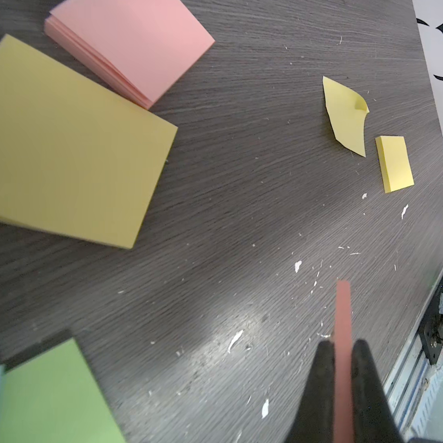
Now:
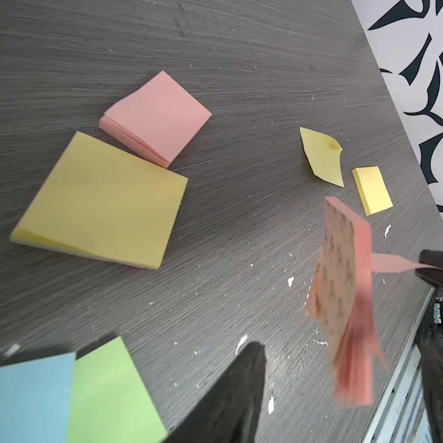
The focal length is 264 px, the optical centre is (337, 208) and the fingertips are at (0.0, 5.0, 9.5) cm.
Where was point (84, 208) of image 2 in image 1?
[16, 157]
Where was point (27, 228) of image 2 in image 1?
out of view
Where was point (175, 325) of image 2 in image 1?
[153, 320]
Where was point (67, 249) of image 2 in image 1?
out of view
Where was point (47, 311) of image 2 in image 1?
out of view
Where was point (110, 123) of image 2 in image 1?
[61, 30]
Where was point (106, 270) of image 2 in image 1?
[55, 246]
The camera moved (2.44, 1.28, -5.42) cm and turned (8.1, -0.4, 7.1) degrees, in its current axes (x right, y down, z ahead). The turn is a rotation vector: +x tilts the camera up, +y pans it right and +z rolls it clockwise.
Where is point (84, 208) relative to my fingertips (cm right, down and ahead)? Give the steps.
Match in image 1: (16, 157)
Lens distortion: small
Corrected for the turn = (16, 157) rotated by (-8.1, 0.4, -7.1) degrees = (21, 234)
Parallax in x = 21 - 84 = -63 px
Pixels from centre = 21 - 337 = -316 px
Depth = (focal length · move right - pixels from centre · move ahead) / parallax = (264 · 2.44 - (-316) · (-5.42)) / (-63) = (644.16 - 1712.72) / (-63) = -1068.56 / (-63) = 17.0 cm
Right of the camera = (x - centre x) · depth / focal length = (84 - 337) · 17.0 / 264 = -16.3 cm
Down from the camera = (y - centre y) · depth / focal length = (208 - 208) · 17.0 / 264 = 0.0 cm
Offset = (right, down, depth) - fingertips = (-16.3, 0.0, 17.0) - (0.0, 5.0, 9.5) = (-16.3, -5.0, 7.5) cm
Between the fingers? no
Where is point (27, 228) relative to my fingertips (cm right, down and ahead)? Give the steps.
Match in image 1: out of view, so can't triangulate
Depth by eye ≈ 14.8 cm
Right of the camera = (x - centre x) · depth / focal length = (27 - 337) · 14.8 / 264 = -17.4 cm
Down from the camera = (y - centre y) · depth / focal length = (228 - 208) · 14.8 / 264 = 1.1 cm
Offset = (right, down, depth) - fingertips = (-17.4, 1.1, 14.8) - (0.0, 5.0, 9.5) = (-17.4, -3.9, 5.3) cm
Between the fingers? no
